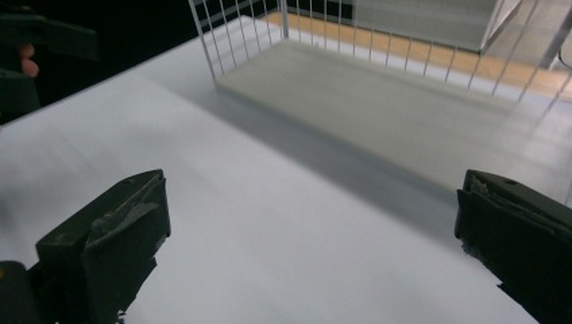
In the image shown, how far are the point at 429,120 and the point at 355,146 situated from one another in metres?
0.085

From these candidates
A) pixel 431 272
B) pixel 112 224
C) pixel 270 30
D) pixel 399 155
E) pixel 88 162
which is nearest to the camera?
pixel 112 224

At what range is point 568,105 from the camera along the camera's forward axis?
0.296 m

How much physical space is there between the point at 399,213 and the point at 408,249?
3.2cm

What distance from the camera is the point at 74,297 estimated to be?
0.183 ft

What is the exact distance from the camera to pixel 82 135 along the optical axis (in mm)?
369

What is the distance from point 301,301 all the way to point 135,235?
0.548ft

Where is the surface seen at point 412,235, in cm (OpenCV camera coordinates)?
(10.2, 5.8, 23.3)

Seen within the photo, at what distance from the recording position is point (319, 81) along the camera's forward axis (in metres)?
0.375

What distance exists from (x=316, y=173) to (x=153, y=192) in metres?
0.220

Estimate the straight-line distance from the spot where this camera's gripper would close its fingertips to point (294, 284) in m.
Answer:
0.133

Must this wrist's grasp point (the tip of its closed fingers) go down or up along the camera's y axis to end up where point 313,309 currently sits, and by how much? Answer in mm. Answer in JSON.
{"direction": "down", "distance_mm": 94}

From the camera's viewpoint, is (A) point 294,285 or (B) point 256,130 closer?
(A) point 294,285

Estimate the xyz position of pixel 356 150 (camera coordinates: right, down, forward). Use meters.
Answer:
(0.072, -0.012, 0.293)

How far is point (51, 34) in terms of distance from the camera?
0.237 m

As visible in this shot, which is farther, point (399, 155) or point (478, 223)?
point (399, 155)

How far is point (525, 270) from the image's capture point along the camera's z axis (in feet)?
0.218

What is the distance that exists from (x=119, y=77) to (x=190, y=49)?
0.415 ft

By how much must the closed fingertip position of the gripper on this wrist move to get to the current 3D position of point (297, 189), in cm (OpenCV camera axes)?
(0.3, 1.7, 16.6)

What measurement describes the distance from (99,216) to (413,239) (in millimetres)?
225

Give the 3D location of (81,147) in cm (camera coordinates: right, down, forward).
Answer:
(-24.6, -1.8, 35.2)

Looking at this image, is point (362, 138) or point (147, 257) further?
point (362, 138)

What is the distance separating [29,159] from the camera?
1.132 feet

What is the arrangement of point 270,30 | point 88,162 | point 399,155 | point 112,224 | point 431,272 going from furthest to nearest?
1. point 270,30
2. point 88,162
3. point 399,155
4. point 431,272
5. point 112,224

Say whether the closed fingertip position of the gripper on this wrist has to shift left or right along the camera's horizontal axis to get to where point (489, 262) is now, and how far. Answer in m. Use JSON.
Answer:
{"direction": "right", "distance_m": 0.045}

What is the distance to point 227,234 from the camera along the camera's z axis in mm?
252

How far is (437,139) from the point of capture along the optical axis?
11.11 inches
